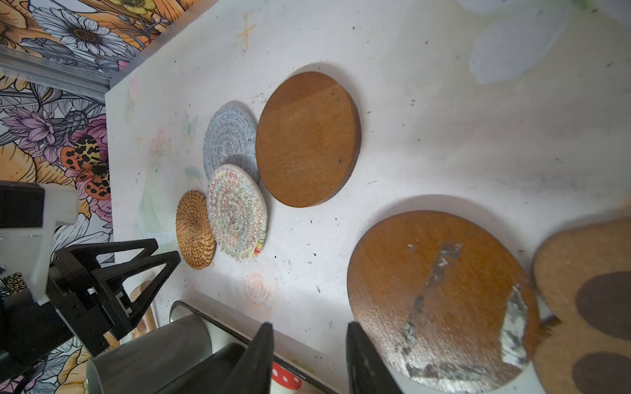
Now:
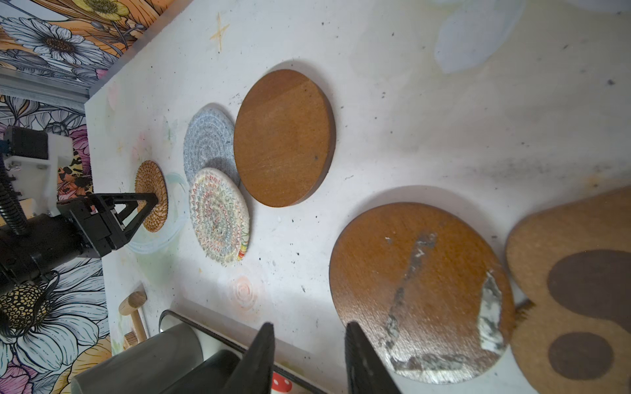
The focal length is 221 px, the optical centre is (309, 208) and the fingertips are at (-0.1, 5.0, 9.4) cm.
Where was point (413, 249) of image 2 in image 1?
[437, 258]
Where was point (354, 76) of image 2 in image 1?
[383, 82]
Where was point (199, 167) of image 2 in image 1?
[219, 163]
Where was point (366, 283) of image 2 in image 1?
[385, 288]
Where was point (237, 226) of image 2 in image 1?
[255, 223]
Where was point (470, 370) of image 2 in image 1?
[489, 382]
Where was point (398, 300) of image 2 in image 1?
[417, 308]
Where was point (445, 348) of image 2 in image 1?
[464, 358]
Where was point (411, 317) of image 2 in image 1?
[431, 326]
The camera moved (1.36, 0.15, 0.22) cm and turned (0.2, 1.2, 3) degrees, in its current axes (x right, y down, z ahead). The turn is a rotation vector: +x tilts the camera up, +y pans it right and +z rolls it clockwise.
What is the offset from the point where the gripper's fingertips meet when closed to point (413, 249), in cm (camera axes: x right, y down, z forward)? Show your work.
Same point in image 1: (437, 258)
Lens distortion: small
With the camera's turn undone = (437, 258) rotated by (-0.2, -1.2, -3) degrees = (433, 252)
Disparity in x = 433 - 413 = 20 px
Pixels from centre = 433 - 309 = 124 px
Depth = (focal length · move right - pixels from centre · move ahead) / disparity = (221 · 1.36 - 124 · 0.22) / 20 = (300.56 - 27.28) / 20 = 273.28 / 20 = 13.7 cm
Right of the camera ≈ 6.5 cm
Down from the camera ≈ 2.4 cm
Offset = (right, down, depth) - fingertips = (6.5, 2.4, 13.7) - (-0.1, 5.0, 9.4) = (6.6, -2.6, 4.3) cm
Between the fingers? no
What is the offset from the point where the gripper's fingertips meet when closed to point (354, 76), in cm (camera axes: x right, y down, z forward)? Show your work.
Same point in image 1: (383, 82)
Lens distortion: small
With the camera's turn undone = (383, 82) rotated by (-0.2, -1.2, -3) degrees = (371, 80)
Disparity in x = 371 - 354 = 17 px
Pixels from centre = 371 - 309 = 62 px
Depth = (focal length · move right - pixels from centre · move ahead) / disparity = (221 · 1.36 - 62 · 0.22) / 17 = (300.56 - 13.64) / 17 = 286.92 / 17 = 16.9 cm
Right of the camera ≈ 3.4 cm
Down from the camera ≈ -9.5 cm
Offset = (right, down, depth) - fingertips = (3.4, -9.5, 16.9) - (-0.1, 5.0, 9.4) = (3.5, -14.5, 7.5) cm
Between the fingers? no
